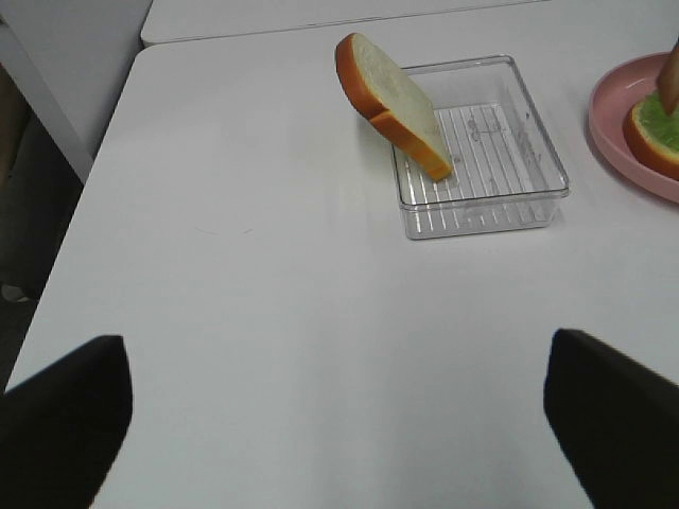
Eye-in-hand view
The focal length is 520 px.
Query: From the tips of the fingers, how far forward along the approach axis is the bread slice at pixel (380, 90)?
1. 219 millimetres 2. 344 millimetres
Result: 2.
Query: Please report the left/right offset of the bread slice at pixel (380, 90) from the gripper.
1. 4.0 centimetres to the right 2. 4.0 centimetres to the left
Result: 1.
